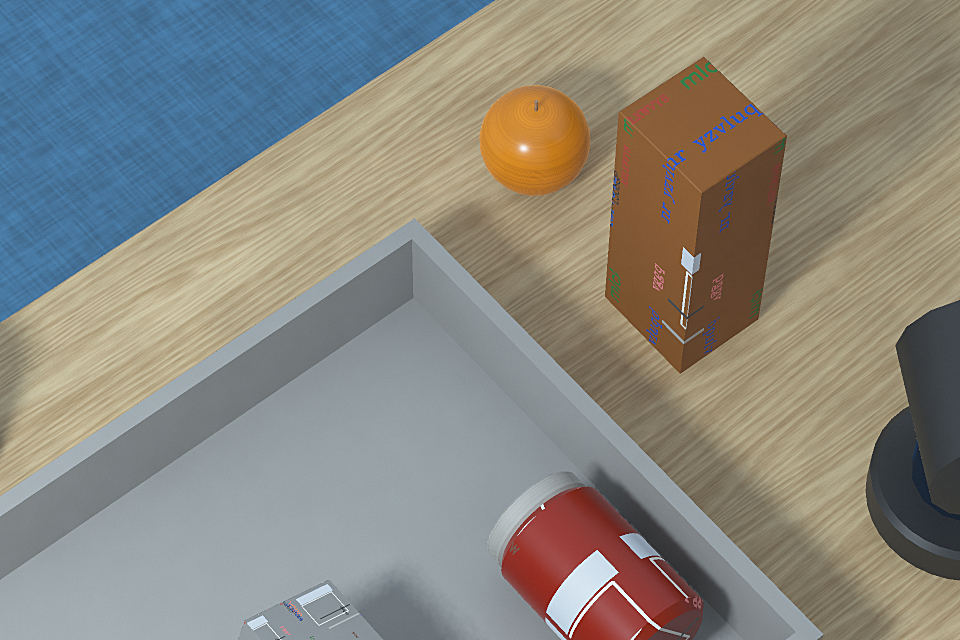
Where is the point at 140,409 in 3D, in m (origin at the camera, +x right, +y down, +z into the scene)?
(-0.218, 0.057, 1.923)

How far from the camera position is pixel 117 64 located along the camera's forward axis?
316.4 centimetres

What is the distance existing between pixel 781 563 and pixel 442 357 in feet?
0.887

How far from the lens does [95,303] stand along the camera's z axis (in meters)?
2.056

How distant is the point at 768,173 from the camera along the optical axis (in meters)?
1.892

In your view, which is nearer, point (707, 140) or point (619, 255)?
point (707, 140)

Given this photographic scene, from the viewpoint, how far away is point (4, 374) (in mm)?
2025

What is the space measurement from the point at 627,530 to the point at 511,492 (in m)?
0.120

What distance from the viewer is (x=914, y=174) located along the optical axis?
211.8cm

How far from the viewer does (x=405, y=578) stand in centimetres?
194.0

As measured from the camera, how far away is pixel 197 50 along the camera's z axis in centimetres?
317.5

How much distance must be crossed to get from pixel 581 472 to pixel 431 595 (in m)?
0.134

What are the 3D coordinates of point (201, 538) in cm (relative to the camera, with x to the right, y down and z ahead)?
(-18.2, 14.2, 195.5)

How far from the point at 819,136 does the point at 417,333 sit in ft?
1.085

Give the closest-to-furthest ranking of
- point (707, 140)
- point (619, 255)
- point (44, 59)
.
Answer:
point (707, 140)
point (619, 255)
point (44, 59)

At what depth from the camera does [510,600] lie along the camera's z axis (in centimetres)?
193.2

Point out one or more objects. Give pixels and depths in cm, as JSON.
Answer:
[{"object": "jar", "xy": [589, 567], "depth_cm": 185.5}]
